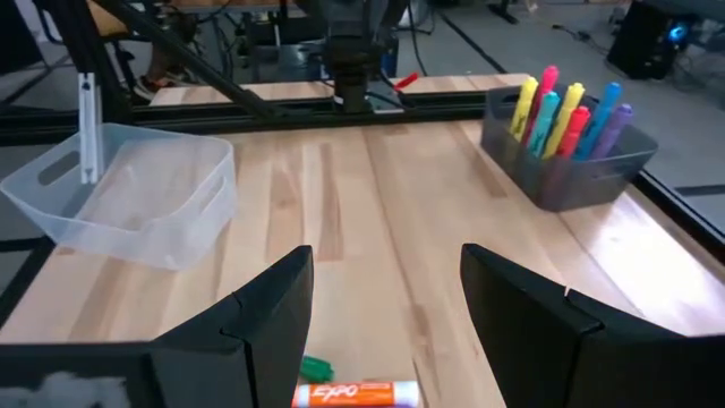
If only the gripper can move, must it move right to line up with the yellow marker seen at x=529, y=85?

yes

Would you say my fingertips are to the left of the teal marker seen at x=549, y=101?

yes

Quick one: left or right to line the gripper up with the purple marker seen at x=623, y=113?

right

